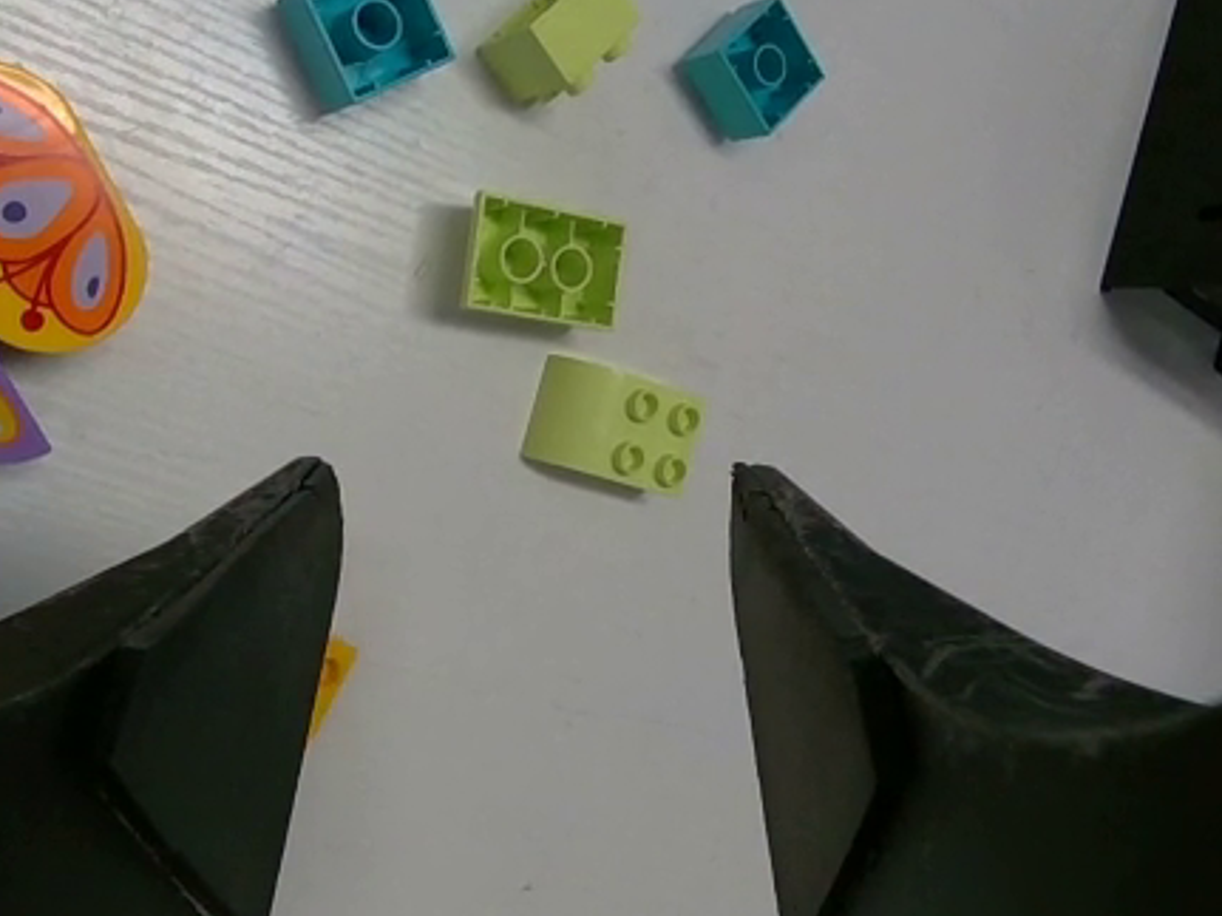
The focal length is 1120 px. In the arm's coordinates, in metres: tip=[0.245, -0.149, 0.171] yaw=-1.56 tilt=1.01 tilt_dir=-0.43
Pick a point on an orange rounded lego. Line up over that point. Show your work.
Orange rounded lego: at (4, 182)
Spot straight below the gripper: (198, 418)
Gap right in the image ≈ -0.048 m
Gap up in the image ≈ 0.053 m
Image right, in the arm's axes = (cos(yaw), sin(yaw)) = (cos(-1.56), sin(-1.56)) = (0.011, -1.000)
Image up, in the arm's axes = (-sin(yaw), cos(yaw)) = (1.000, 0.011)
Move = gap right × image right + gap up × image up = -0.048 × (0.011, -1.000) + 0.053 × (1.000, 0.011) = (0.052, 0.049) m
New position = tip + move = (0.245, -0.149) + (0.052, 0.049) = (0.297, -0.100) m
Length of the move = √(0.052² + 0.049²) = 0.071 m
Lined up before the move (within 0.02 m)? 0.071 ≥ 0.02, so no
